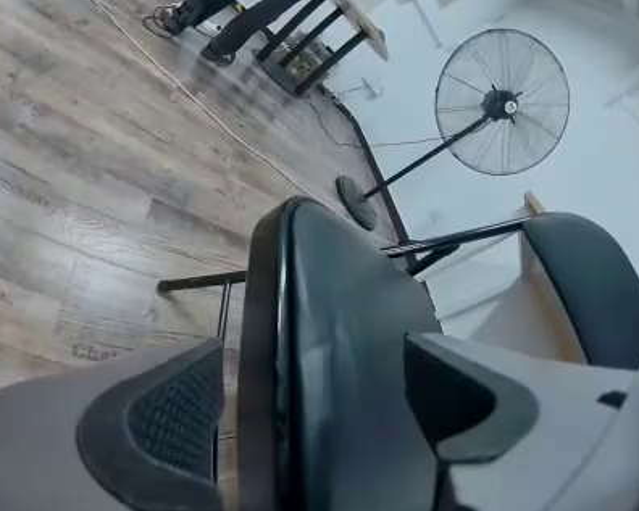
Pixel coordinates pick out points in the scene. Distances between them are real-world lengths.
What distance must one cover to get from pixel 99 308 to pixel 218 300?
0.872 ft

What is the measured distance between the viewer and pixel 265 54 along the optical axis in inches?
57.28

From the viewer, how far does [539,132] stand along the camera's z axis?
3.175 ft

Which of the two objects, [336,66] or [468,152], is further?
[336,66]

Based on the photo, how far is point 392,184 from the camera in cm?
223.1

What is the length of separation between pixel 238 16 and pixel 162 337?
1.348m

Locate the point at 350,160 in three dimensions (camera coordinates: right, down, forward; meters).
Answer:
(0.278, -0.834, 2.021)

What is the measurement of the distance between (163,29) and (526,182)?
2447 mm

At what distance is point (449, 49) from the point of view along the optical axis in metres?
2.126

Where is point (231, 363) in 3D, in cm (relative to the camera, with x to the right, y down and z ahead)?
(-20.0, 25.1, 52.8)

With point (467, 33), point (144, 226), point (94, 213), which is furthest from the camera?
point (467, 33)

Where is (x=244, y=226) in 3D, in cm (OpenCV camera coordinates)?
(-23.6, -8.9, 74.4)

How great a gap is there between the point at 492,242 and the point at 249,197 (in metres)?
0.824

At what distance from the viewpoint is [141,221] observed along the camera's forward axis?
48.8cm

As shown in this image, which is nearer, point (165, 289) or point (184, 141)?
point (165, 289)

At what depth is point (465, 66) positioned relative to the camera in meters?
0.889

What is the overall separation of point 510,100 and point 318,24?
65.88 inches

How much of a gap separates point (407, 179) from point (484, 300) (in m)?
1.269

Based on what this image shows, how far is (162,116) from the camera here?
632 mm

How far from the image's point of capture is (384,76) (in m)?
2.453

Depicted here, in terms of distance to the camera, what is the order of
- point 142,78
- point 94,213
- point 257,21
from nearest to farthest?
point 94,213
point 142,78
point 257,21

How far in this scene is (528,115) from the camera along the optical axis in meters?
0.943

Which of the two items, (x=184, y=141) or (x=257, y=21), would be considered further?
(x=257, y=21)
